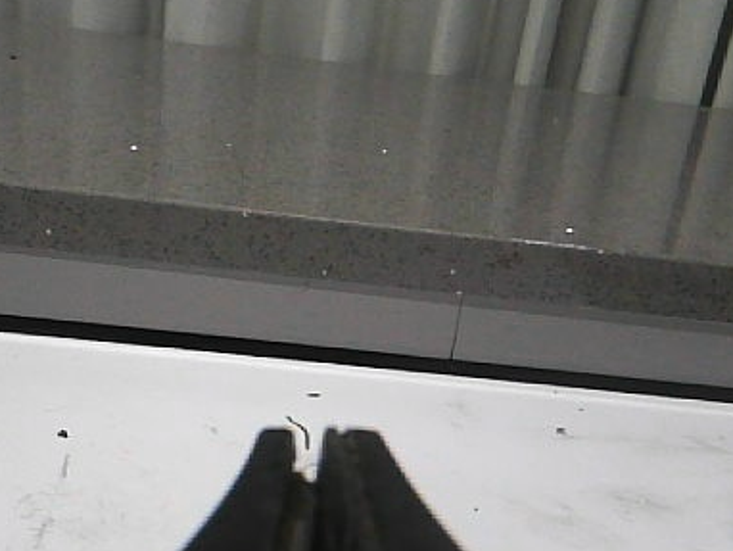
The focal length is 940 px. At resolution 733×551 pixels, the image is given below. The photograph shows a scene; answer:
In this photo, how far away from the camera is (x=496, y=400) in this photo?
585 mm

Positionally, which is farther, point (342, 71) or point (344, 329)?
point (342, 71)

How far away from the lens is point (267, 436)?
12.5 centimetres

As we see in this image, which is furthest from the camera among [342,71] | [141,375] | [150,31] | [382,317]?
[150,31]

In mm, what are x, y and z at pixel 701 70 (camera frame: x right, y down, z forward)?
(414, -254, 1193)

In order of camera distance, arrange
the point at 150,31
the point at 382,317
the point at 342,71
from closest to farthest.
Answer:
the point at 382,317 → the point at 342,71 → the point at 150,31

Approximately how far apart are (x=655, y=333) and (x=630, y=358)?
23 millimetres

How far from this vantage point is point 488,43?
118.9 centimetres

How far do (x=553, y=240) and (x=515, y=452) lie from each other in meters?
0.136

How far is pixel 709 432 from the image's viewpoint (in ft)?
1.911

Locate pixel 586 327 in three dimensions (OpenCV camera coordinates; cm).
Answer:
(14.0, 3.3, 60.6)

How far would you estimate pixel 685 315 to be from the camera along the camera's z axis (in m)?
0.601

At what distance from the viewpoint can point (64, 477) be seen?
0.448 meters

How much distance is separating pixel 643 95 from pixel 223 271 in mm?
811

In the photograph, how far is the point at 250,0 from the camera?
1164 millimetres

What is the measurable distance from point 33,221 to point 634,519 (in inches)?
14.87

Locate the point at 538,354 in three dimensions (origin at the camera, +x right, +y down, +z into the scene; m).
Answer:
(0.111, 0.051, 0.617)

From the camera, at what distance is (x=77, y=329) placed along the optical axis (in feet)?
1.955

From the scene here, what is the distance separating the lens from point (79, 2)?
44.06 inches

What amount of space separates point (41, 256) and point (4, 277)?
0.029 meters

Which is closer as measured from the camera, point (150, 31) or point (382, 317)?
point (382, 317)

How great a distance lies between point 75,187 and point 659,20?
0.866 metres

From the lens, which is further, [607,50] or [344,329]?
[607,50]
